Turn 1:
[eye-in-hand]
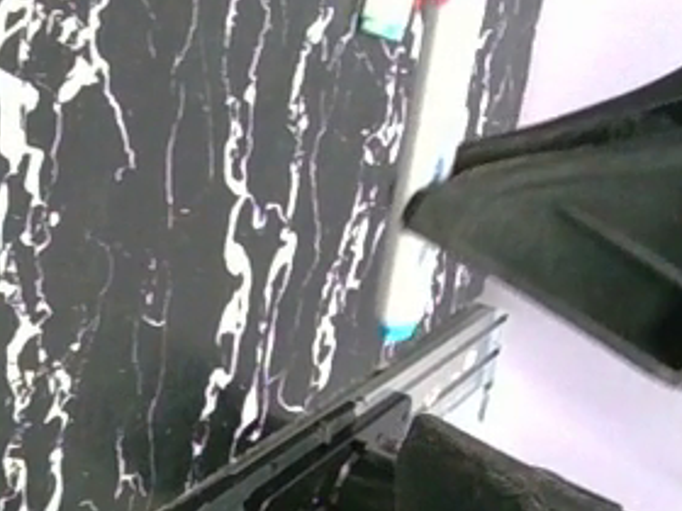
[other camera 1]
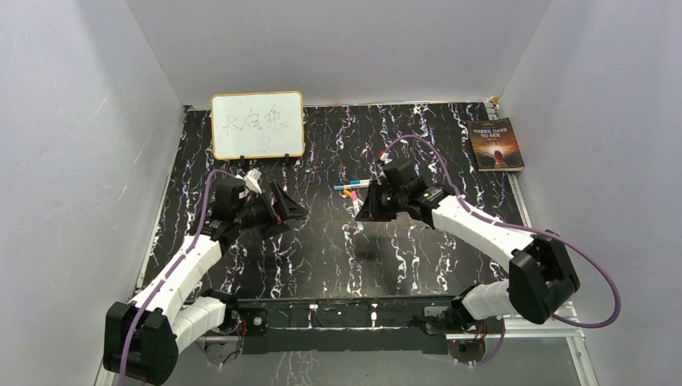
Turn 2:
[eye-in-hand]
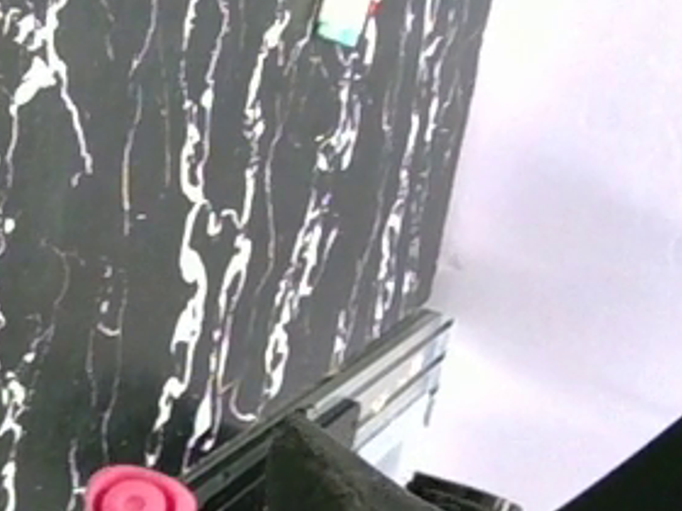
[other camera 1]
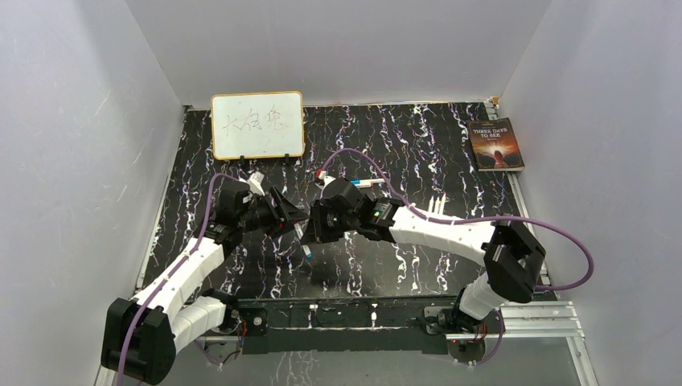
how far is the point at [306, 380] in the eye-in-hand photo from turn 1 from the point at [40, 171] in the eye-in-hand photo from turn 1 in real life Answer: 265 millimetres
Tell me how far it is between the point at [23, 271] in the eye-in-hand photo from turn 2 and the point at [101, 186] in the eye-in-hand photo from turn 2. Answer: Close to 46 millimetres.
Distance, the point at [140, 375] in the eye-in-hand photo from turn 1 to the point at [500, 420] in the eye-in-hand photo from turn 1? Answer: Best guess: 536 millimetres.
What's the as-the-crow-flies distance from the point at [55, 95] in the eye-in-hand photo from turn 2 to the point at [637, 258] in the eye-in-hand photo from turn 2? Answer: My estimate is 568 millimetres.
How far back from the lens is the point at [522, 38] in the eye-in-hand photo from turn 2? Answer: Approximately 803 millimetres.
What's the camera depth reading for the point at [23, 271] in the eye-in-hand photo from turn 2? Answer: Around 326 millimetres.
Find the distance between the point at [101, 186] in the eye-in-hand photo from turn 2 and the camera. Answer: 357 millimetres from the camera.
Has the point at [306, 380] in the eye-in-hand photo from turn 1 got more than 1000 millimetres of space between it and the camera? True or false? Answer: False
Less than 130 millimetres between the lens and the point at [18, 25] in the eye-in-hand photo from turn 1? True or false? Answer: False
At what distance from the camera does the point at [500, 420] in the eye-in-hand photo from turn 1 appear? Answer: About 890 millimetres.
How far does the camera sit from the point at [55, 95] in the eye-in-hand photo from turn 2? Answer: 319 millimetres.
